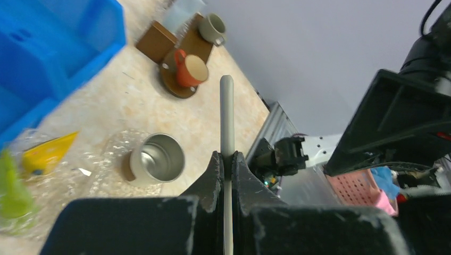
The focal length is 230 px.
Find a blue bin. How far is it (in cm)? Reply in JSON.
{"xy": [63, 34], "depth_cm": 38.9}
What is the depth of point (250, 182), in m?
0.094
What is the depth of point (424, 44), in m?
0.261
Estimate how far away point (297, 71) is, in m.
0.779
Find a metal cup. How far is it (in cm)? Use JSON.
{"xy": [157, 158], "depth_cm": 41.4}
